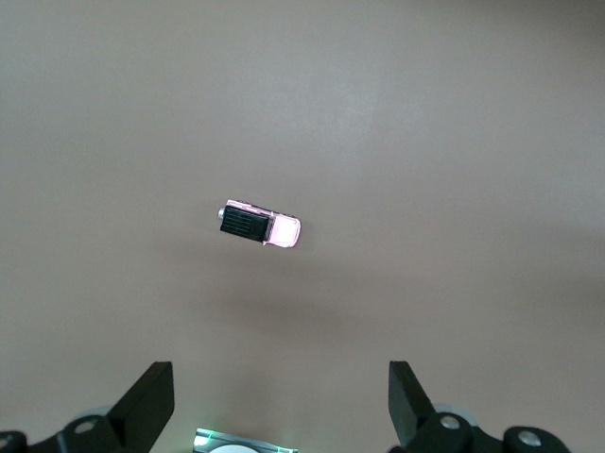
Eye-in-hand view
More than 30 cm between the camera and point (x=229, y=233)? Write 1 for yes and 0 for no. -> 1
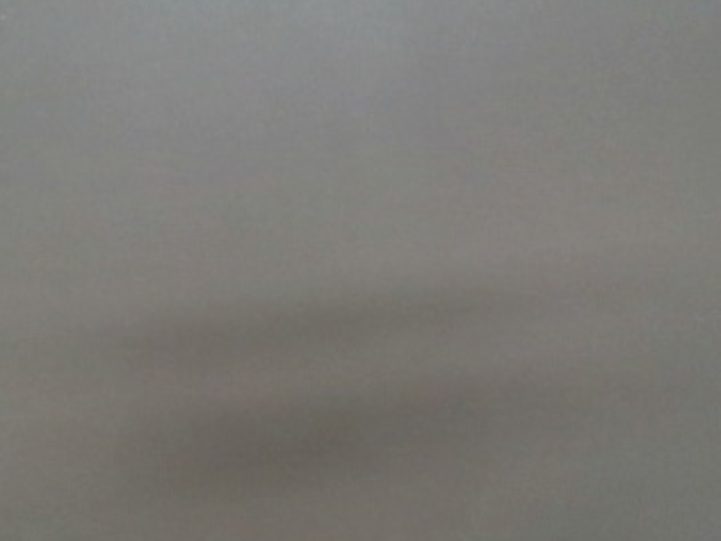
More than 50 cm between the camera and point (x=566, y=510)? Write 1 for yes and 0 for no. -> 1
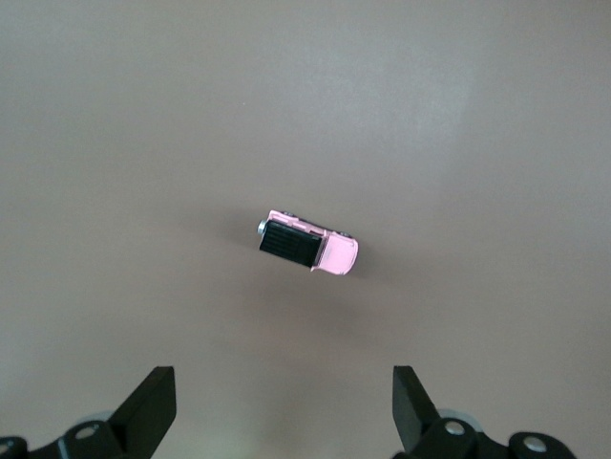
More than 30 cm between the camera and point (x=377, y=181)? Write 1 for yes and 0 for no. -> 1
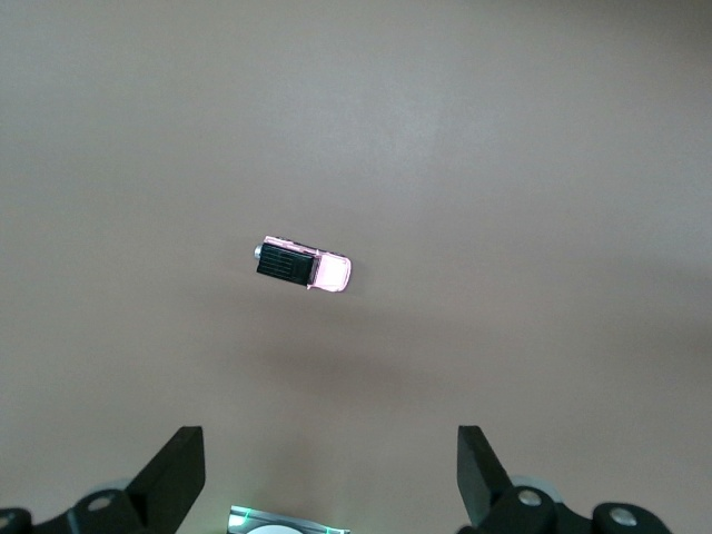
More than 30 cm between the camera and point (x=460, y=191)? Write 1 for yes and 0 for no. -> 1
